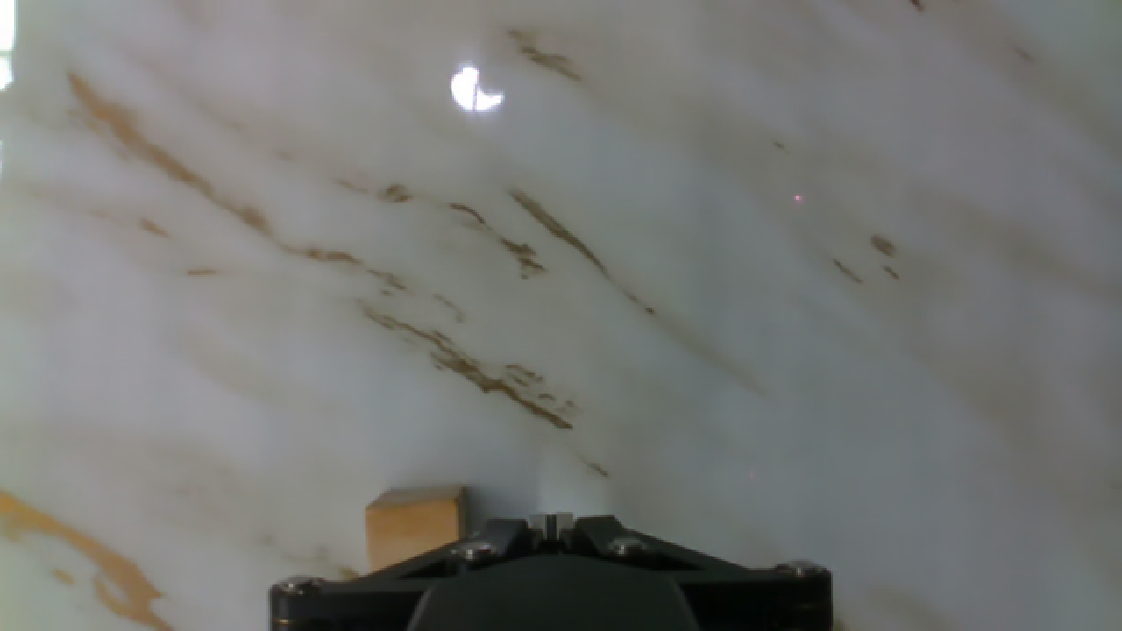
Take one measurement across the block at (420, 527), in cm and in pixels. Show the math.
Physical span ≈ 3.1 cm
Endpoints: (367, 532), (464, 523)
Span in the image = √((464 − 367)² + (532 − 523)²) = 97 px
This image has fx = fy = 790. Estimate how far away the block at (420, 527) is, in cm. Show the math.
Distance from the camera = focal length × physical span ÷ span in the image = 790 × 3.1 ÷ 97 = 25.2 cm
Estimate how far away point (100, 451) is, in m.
0.283
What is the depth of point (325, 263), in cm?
28.9
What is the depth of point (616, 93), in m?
0.295
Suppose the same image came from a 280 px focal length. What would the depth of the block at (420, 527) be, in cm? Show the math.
Distance from the camera = focal length × physical span ÷ span in the image = 280 × 3.1 ÷ 97 = 8.9 cm
